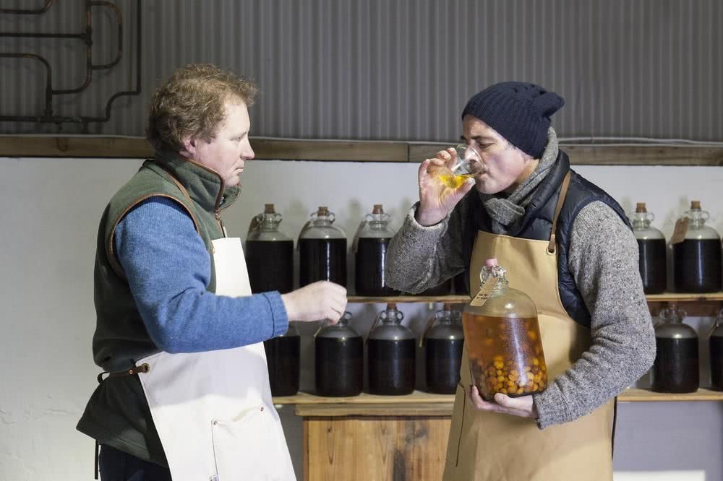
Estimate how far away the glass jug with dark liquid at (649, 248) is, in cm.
293.2
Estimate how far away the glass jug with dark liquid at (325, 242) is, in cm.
288.5
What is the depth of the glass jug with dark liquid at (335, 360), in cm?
285.9
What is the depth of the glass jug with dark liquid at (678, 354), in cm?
292.2
